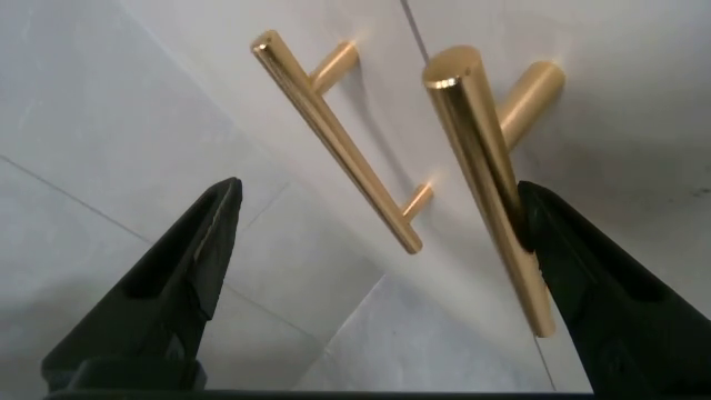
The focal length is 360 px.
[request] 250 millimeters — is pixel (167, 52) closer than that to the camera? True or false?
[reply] False
